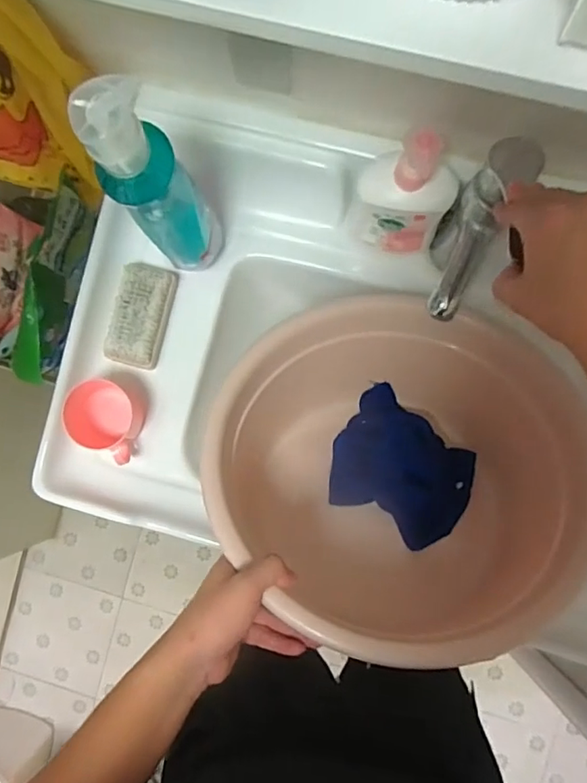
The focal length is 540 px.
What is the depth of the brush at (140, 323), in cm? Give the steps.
Opposite edges: (154, 265), (127, 366)
Actual size parallel to the image plane: about 12.4 cm
Size in pixels = sqrt((154 - 127)^2 + (366 - 265)^2) = 105 px
Distance = focal length * actual size / size in pixels = 540 * 12.4 / 105 = 63.8 cm
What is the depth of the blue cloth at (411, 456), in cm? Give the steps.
Opposite edges: (340, 432), (465, 511)
Actual size parallel to the image plane: about 16.8 cm
Size in pixels = sqrt((465 - 340)^2 + (511 - 432)^2) = 148 px
Distance = focal length * actual size / size in pixels = 540 * 16.8 / 148 = 61.3 cm
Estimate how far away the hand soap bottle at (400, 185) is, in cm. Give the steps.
Opposite edges: (414, 132), (414, 253)
Actual size parallel to the image plane: about 12.2 cm
Size in pixels = 253 - 132 = 121 px
Distance = focal length * actual size / size in pixels = 540 * 12.2 / 121 = 54.4 cm
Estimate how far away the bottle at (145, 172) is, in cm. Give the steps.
Opposite edges: (87, 80), (198, 270)
Actual size parallel to the image plane: about 20.7 cm
Size in pixels = sqrt((198 - 87)^2 + (270 - 80)^2) = 220 px
Distance = focal length * actual size / size in pixels = 540 * 20.7 / 220 = 50.8 cm
